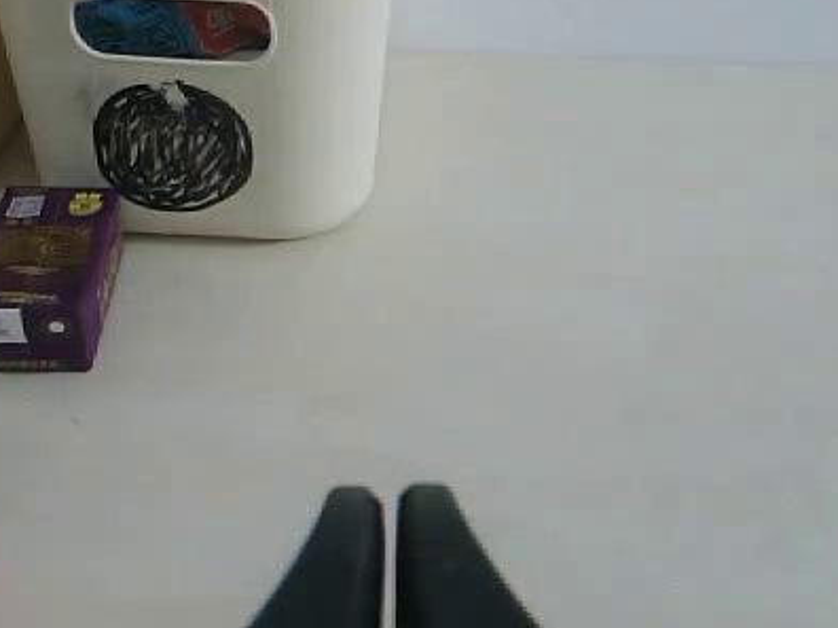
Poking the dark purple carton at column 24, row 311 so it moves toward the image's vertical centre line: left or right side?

Left.

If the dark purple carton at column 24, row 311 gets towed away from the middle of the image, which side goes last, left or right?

Right.

